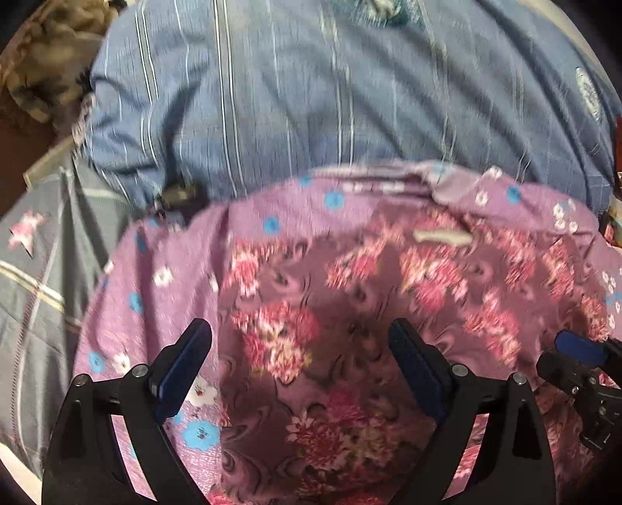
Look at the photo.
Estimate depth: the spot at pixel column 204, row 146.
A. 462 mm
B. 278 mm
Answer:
B. 278 mm
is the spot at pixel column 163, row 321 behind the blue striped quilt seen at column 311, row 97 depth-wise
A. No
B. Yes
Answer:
A. No
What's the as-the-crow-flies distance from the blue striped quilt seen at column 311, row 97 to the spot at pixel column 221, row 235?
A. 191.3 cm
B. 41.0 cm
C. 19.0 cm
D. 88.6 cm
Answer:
C. 19.0 cm
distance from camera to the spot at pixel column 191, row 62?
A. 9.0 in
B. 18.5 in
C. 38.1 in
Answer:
A. 9.0 in
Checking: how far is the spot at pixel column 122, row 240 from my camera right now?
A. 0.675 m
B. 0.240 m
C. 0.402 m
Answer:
B. 0.240 m
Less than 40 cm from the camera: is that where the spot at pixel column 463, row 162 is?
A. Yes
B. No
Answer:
A. Yes
